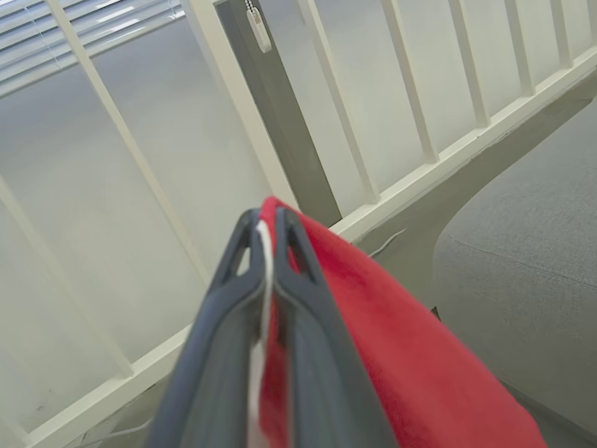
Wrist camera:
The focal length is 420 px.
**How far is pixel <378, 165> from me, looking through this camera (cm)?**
119.1 centimeters

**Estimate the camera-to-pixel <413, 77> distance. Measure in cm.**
90.4 centimeters

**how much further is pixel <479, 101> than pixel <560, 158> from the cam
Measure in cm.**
37.6 centimeters

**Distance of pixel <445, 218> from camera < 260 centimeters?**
Yes

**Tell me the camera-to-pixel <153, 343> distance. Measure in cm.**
97.8 centimeters

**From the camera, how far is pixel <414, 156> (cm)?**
125.7 centimeters

